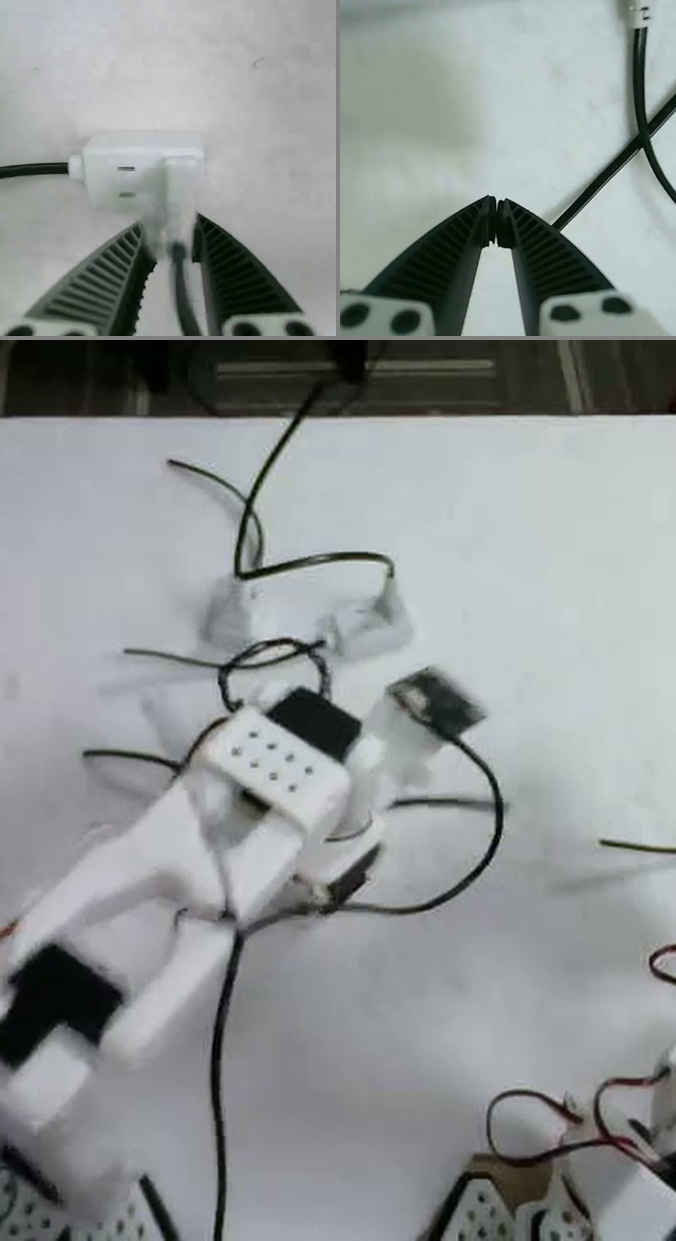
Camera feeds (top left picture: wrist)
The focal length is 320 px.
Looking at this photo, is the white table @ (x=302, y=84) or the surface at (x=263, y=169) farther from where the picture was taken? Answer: surface at (x=263, y=169)
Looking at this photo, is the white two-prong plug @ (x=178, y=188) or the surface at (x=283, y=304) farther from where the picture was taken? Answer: white two-prong plug @ (x=178, y=188)
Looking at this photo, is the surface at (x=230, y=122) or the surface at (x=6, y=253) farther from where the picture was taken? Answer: surface at (x=6, y=253)
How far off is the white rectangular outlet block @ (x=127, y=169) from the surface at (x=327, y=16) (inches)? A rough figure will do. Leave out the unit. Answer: 3
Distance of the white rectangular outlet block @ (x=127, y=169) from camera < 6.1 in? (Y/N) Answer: Y.
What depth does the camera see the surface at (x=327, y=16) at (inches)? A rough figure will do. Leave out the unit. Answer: 4
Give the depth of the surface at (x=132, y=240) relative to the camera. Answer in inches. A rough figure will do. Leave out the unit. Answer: 4
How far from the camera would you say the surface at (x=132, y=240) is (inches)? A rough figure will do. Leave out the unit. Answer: 4
